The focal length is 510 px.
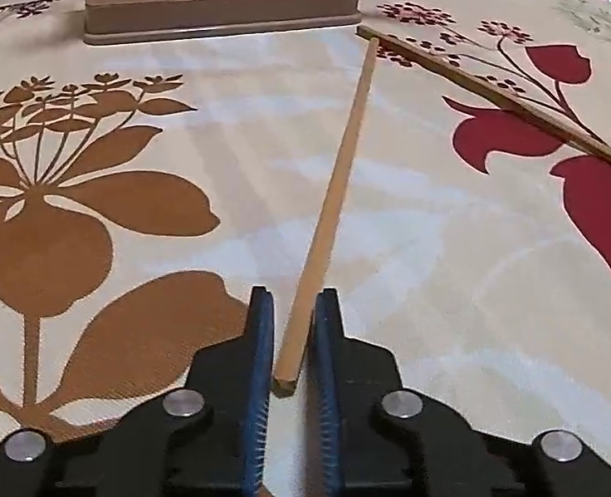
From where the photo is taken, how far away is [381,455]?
76mm

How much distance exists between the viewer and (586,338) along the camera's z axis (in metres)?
0.13

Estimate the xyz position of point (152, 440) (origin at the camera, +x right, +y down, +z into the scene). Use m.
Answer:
(-0.023, 0.030, 0.073)

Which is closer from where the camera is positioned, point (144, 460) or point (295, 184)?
point (144, 460)

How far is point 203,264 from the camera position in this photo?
14.4 cm

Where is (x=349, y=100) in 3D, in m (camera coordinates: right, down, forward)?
(0.021, -0.067, 0.227)

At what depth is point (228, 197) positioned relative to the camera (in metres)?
0.17

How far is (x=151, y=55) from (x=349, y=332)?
0.20 m

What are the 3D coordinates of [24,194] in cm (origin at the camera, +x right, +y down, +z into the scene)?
(-9.9, -1.6, 16.1)

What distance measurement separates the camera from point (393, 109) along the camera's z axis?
223mm

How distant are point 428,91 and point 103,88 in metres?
0.16

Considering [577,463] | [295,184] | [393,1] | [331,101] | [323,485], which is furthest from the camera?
[393,1]

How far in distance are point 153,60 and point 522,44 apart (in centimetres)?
25.2

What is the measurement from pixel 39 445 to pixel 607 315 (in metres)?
0.15

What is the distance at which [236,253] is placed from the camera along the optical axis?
14.9cm

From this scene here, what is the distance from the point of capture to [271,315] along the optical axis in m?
0.12

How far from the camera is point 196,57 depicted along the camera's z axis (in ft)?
0.84

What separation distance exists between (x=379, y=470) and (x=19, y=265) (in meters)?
0.12

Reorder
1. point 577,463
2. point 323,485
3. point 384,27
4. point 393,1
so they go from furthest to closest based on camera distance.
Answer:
point 393,1 → point 384,27 → point 323,485 → point 577,463

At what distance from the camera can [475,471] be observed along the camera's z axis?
0.07 meters

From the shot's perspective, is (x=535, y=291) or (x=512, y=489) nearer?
(x=512, y=489)

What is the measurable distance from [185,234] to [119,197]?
3.1cm

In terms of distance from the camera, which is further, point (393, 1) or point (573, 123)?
point (393, 1)
